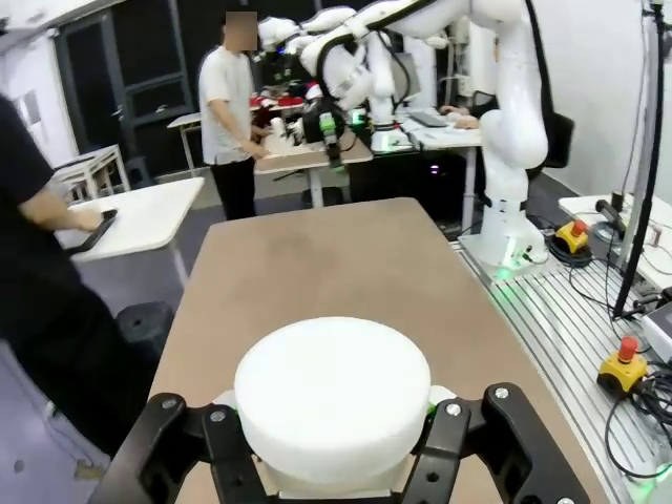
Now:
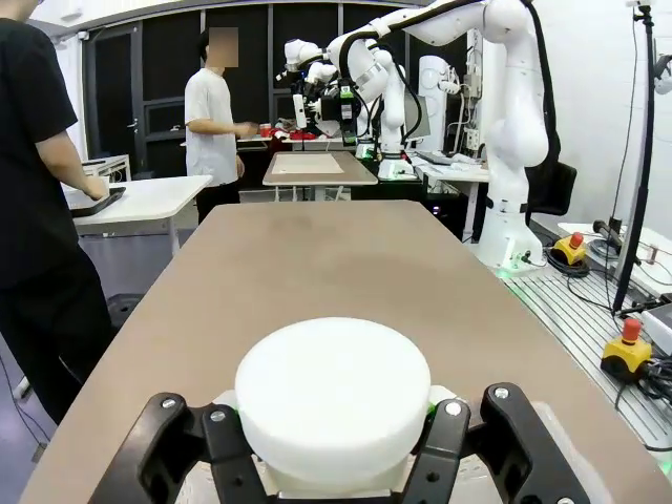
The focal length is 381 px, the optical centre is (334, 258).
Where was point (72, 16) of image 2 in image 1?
[39, 16]
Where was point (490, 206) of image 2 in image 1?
[489, 205]
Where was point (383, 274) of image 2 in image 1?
[383, 317]
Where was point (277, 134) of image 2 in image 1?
[264, 103]
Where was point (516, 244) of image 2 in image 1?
[516, 241]
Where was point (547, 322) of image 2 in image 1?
[546, 328]
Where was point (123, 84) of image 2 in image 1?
[101, 73]
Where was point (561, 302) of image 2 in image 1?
[561, 302]
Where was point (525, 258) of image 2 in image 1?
[526, 256]
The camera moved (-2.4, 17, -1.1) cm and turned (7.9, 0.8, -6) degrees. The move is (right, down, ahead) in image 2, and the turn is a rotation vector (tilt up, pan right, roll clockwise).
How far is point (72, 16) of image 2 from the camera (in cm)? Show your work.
Match in image 1: (39, 16)
Lens distortion: too large to triangulate
Depth by eye ≈ 339.5 cm
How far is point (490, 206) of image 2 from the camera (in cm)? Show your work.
Match in image 1: (489, 205)
Lens distortion: too large to triangulate
Depth by eye ≈ 93.3 cm
